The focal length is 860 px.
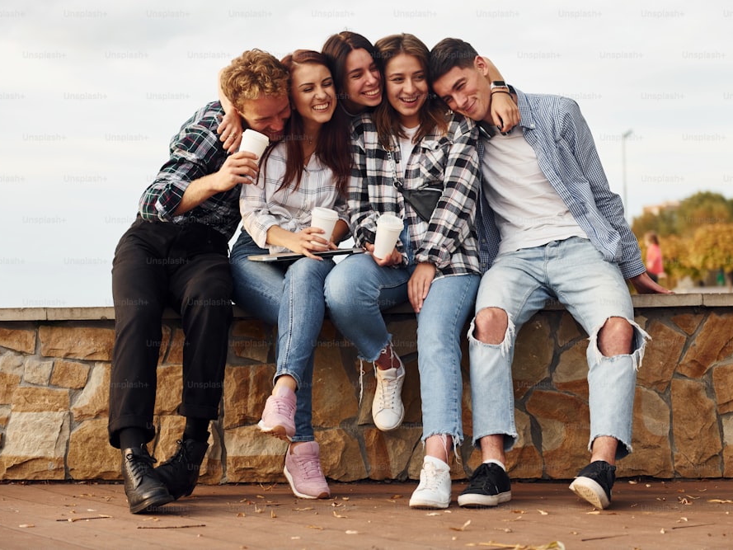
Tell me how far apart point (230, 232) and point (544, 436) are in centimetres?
166

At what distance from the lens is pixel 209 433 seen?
340 centimetres

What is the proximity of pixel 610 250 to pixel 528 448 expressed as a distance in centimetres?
96

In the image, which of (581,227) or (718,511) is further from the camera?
(581,227)

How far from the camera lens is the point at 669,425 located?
3.79 metres

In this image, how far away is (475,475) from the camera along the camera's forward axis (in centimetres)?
318

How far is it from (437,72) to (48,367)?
2.19 metres

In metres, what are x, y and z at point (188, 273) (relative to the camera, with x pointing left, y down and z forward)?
(0.72, -0.01, 3.52)

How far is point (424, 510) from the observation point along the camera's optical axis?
10.2 feet

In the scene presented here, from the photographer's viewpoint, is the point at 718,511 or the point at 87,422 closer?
the point at 718,511

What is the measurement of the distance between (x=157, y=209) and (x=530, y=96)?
1.73m

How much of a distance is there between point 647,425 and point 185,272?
209cm

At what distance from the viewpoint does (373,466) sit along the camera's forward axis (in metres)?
3.84

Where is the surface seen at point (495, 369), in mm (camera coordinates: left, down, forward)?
(-491, 360, 3277)

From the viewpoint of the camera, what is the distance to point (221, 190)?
352 cm

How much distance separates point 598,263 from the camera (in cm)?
348

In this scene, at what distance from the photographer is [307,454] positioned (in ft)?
11.4

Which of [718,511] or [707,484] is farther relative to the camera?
[707,484]

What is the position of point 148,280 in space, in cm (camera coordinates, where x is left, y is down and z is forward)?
(86, 2, 341)

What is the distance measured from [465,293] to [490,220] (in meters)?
0.53

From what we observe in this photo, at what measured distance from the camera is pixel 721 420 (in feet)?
12.5
